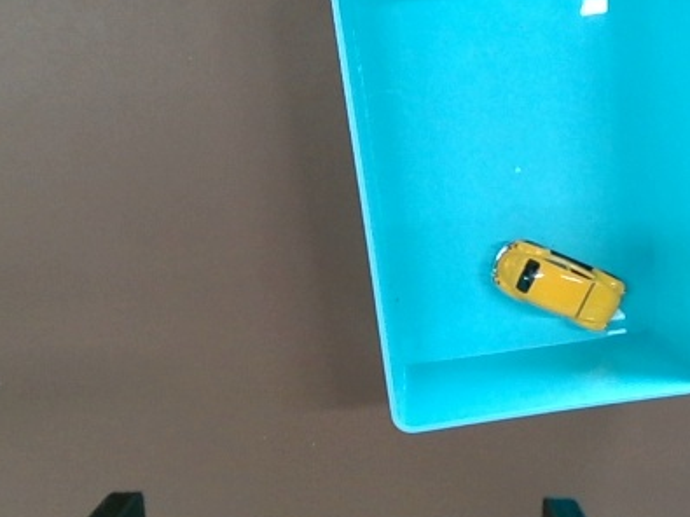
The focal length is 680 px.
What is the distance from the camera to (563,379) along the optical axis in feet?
1.63

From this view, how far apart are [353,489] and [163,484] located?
16.5 cm

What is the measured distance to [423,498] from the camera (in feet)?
1.94

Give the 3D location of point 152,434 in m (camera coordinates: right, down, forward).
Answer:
(-0.163, 0.150, 0.586)

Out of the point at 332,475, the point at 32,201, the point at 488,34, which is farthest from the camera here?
the point at 332,475

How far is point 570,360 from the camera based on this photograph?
526mm

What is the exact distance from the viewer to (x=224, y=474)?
1.940 feet

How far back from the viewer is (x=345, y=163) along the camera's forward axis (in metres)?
0.53

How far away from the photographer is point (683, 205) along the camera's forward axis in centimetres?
46.0

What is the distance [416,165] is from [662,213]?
0.623 ft

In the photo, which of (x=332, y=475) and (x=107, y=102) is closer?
(x=107, y=102)

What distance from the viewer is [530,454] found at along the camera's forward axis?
0.58m

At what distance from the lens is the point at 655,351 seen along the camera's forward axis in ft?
1.67

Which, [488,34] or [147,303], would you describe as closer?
[488,34]

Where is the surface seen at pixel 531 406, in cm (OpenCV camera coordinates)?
(13.2, 10.4, 46.6)

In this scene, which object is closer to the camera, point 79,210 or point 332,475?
point 79,210

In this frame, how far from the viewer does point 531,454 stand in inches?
22.79

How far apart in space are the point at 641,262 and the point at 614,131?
0.11 meters

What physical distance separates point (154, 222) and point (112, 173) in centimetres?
4.9

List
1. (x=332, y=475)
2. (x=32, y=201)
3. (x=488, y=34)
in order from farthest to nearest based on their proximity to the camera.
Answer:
(x=332, y=475) → (x=32, y=201) → (x=488, y=34)

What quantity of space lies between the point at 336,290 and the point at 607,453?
27.9 cm

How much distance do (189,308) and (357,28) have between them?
10.15 inches

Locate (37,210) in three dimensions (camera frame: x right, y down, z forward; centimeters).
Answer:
(-24.1, -3.8, 54.9)
